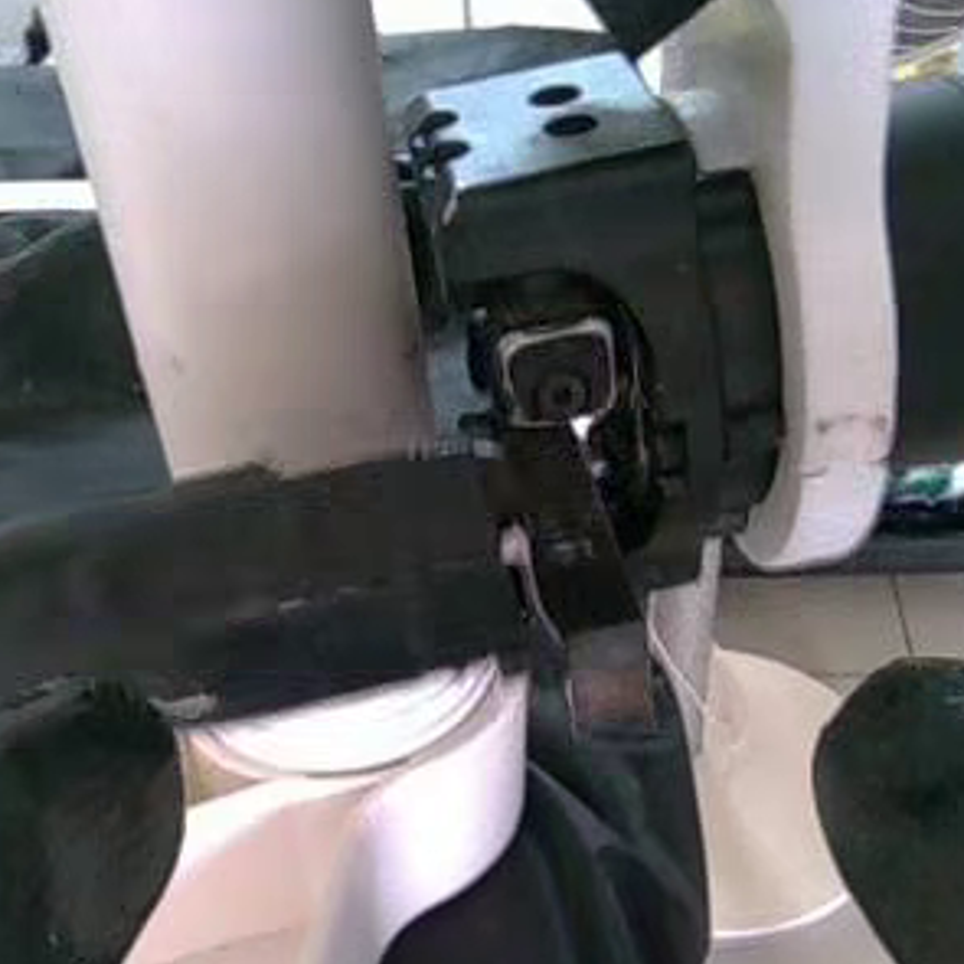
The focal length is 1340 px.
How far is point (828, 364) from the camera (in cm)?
13.7
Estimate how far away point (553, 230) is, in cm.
13.3
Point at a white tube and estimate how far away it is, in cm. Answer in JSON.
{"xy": [210, 31], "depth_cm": 13.5}
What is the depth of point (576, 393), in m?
0.139
